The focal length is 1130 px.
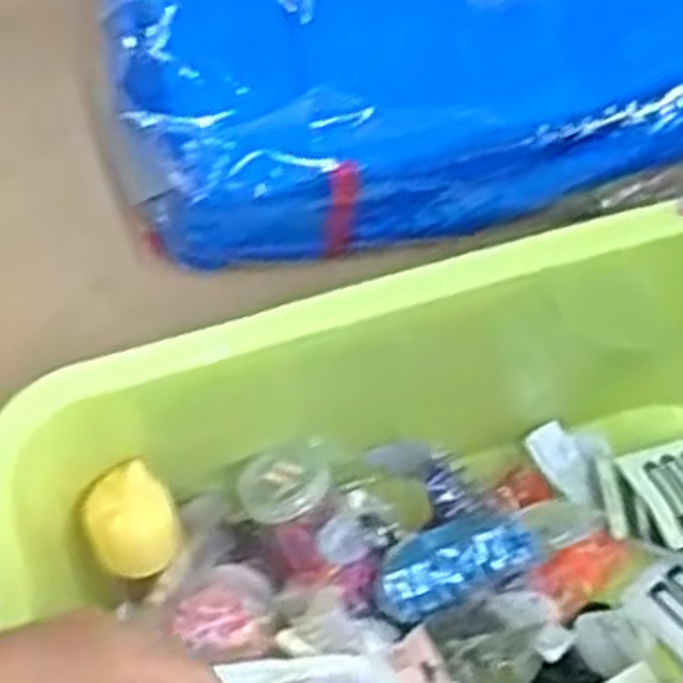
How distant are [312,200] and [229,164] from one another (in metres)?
0.047

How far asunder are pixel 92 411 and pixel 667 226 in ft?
1.010

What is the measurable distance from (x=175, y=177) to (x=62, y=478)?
6.57 inches

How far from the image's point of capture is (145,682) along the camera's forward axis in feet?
1.402

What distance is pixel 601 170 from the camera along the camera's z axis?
1.977 ft

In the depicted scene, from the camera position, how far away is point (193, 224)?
22.19 inches

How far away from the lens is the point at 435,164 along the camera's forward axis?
0.574 meters

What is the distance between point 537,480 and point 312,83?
0.364 m

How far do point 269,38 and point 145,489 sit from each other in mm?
250

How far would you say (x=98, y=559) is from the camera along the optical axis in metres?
0.620

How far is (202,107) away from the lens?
56.5cm

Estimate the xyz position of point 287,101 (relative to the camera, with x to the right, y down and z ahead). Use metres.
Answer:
(-0.028, -0.120, 0.569)

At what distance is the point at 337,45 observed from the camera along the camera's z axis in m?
0.591

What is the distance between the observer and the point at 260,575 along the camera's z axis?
0.692 meters

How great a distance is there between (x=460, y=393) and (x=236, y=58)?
0.294m

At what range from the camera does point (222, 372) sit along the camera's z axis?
1.835 feet

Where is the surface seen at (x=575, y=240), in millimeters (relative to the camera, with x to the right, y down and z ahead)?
(118, -51, 593)

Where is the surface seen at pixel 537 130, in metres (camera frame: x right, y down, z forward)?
(0.097, -0.105, 0.581)
